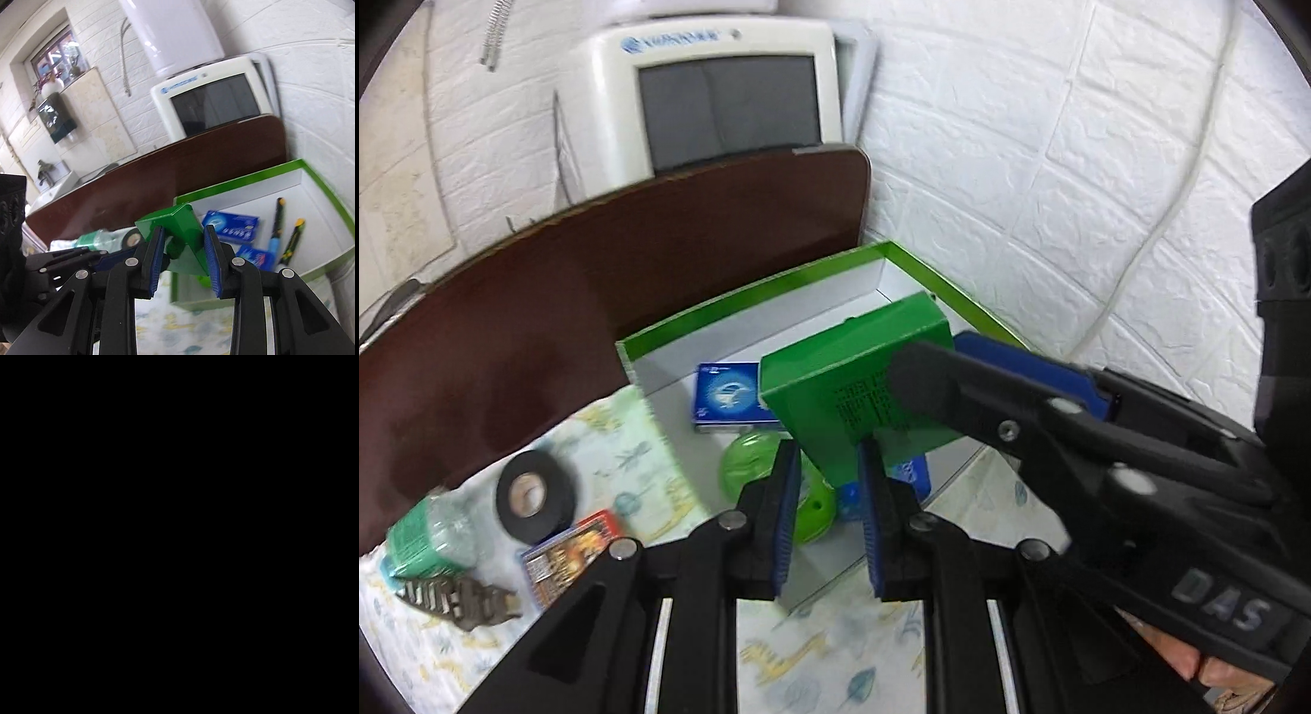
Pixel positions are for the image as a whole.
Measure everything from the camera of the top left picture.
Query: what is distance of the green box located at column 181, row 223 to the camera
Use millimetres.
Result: 107 millimetres
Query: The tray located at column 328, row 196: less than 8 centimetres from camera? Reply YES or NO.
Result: NO
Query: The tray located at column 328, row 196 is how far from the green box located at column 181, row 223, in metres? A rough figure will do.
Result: 0.26 metres
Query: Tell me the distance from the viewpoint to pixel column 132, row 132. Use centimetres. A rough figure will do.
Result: 80 centimetres
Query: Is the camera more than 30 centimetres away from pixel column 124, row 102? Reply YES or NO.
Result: YES
